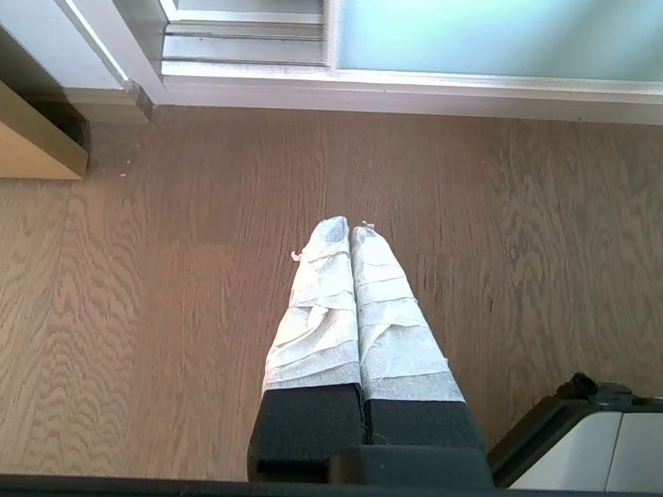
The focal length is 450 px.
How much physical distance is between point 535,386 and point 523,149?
14.23 inches

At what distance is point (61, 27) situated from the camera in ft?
1.681

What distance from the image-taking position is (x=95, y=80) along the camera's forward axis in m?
0.618

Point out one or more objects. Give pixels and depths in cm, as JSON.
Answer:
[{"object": "door", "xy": [516, 34], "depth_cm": 57.1}]

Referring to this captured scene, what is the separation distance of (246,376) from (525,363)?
40.3 cm

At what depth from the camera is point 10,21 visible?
19.67 inches

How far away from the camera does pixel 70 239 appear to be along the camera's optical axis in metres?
0.668

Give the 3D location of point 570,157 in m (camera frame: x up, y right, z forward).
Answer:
(0.144, 0.374, 0.732)

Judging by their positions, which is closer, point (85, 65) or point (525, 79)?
point (85, 65)

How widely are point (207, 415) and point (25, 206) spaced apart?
0.433m

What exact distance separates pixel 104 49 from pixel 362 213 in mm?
421

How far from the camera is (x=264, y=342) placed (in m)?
0.650

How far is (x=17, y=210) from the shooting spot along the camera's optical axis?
2.205 ft

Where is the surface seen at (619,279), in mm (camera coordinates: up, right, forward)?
(-46, 427, 696)

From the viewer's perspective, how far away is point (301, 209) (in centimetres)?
69.6

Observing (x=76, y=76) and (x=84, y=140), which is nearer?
(x=76, y=76)

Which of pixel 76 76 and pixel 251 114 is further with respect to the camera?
pixel 251 114

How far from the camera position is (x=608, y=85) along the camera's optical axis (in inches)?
26.63
